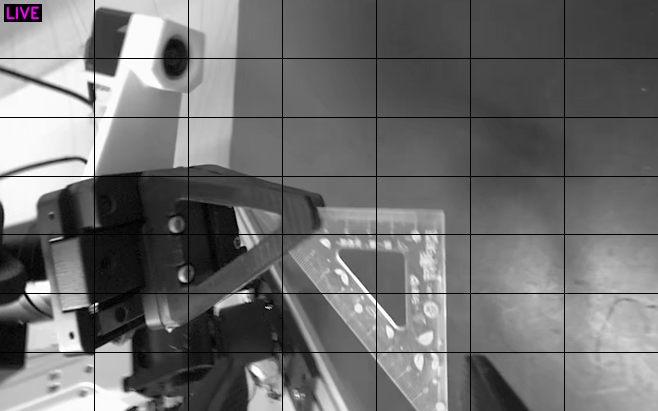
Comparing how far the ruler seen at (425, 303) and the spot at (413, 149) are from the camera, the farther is the spot at (413, 149).
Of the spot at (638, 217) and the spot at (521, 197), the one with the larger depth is the spot at (521, 197).
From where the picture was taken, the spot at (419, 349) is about 15 cm away.
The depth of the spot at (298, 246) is 16 cm.
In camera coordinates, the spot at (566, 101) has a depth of 16 cm.
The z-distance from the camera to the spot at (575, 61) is 16 cm.
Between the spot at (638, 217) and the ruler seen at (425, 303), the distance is 8 cm.
